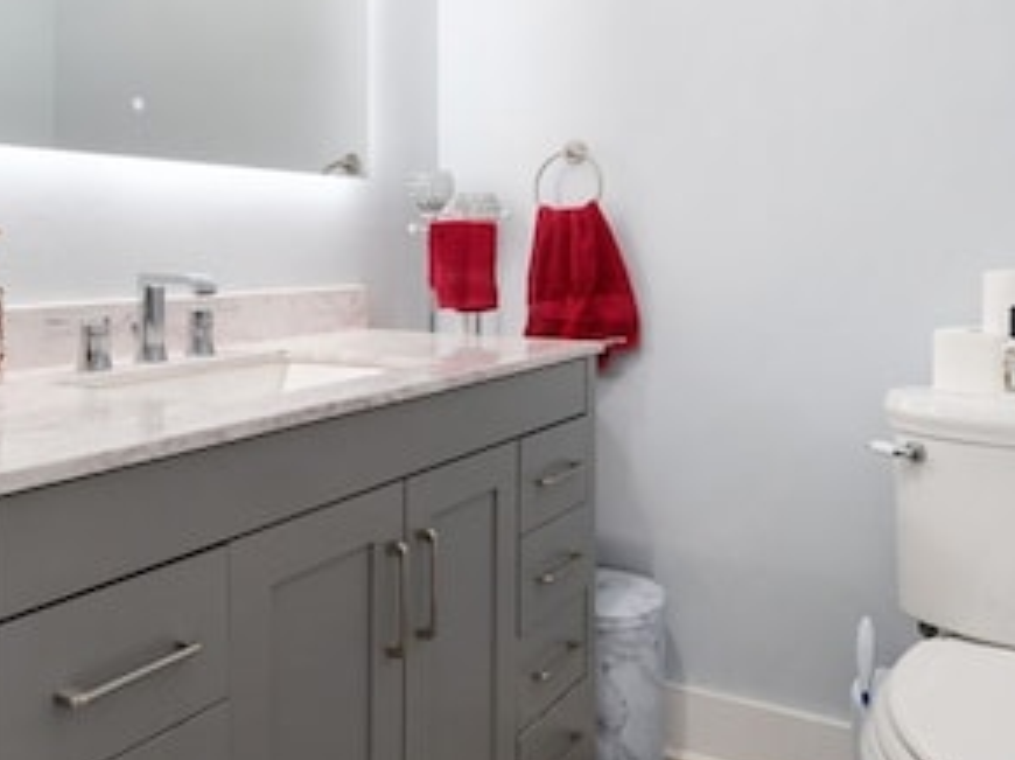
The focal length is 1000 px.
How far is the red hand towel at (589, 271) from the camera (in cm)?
207.8
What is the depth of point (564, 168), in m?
2.166
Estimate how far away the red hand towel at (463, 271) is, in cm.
206.2
